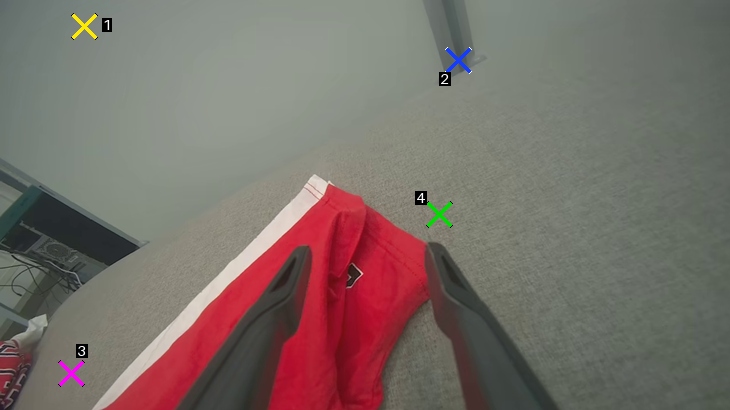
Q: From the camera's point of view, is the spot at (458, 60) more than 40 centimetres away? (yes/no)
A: Yes.
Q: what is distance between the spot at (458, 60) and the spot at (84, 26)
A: About 64.8 centimetres.
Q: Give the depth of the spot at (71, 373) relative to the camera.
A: About 28.7 centimetres.
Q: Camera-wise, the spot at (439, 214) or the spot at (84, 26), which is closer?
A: The spot at (439, 214).
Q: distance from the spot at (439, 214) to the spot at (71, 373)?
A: About 41.2 centimetres.
